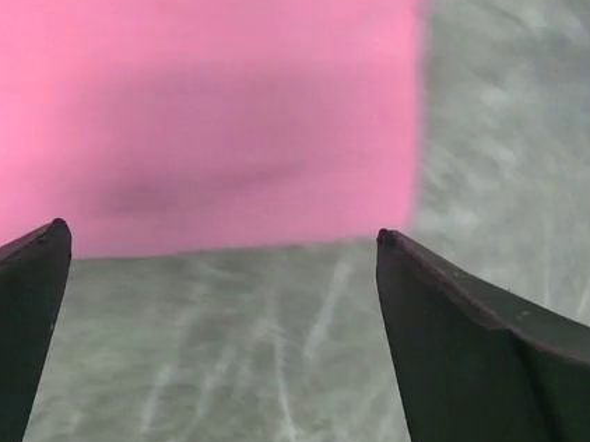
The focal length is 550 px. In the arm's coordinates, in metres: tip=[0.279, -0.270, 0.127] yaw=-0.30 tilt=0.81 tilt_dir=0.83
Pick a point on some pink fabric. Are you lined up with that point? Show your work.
Pink fabric: at (168, 24)
Spot straight below the gripper: (129, 173)
Offset right in the picture ≈ 0.018 m
Offset up in the picture ≈ 0.067 m
Picture right, in the arm's axes = (cos(yaw), sin(yaw)) = (cos(-0.30), sin(-0.30)) = (0.955, -0.296)
Picture up, in the arm's axes = (-sin(yaw), cos(yaw)) = (0.296, 0.955)
Move = offset right * picture right + offset up * picture up = 0.018 * (0.955, -0.296) + 0.067 * (0.296, 0.955) = (0.037, 0.059) m
New position = tip + move = (0.279, -0.270) + (0.037, 0.059) = (0.316, -0.211) m
Length of the move = sqrt(0.037^2 + 0.059^2) = 0.070 m
Lined up (within 0.02 m)? 0.070 >= 0.02, so no
